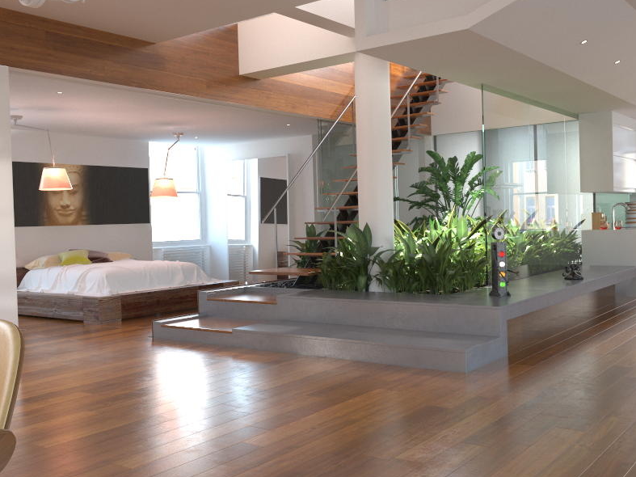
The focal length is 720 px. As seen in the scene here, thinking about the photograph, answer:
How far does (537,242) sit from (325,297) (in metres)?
2.90

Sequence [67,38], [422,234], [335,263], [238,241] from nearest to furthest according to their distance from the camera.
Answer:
[67,38], [335,263], [422,234], [238,241]

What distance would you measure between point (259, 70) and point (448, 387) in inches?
163

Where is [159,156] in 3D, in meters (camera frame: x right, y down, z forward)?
(-2.58, -1.33, 11.59)

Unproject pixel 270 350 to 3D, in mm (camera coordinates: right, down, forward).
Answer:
(-383, 897, 5742)

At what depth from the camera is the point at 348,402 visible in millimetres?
4072

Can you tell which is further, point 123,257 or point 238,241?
point 238,241

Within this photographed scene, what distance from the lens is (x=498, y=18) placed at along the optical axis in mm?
4739

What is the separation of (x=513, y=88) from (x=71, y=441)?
537cm

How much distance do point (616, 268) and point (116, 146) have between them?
23.0 ft

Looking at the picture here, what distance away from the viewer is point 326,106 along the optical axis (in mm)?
8705

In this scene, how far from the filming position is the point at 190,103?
776 centimetres

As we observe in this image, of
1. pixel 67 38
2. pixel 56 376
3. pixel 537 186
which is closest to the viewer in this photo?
pixel 56 376

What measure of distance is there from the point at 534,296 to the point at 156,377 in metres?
3.05

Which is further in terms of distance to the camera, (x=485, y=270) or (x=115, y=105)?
(x=115, y=105)

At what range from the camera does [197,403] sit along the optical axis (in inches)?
163

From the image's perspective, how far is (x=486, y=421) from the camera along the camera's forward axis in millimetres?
3626

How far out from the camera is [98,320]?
755cm

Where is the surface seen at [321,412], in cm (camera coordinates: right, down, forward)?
(2, 94, 386)

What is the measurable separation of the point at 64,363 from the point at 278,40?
12.2 ft

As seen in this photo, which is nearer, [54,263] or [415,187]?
[54,263]

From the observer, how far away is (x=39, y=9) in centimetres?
538

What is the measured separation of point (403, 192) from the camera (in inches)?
411
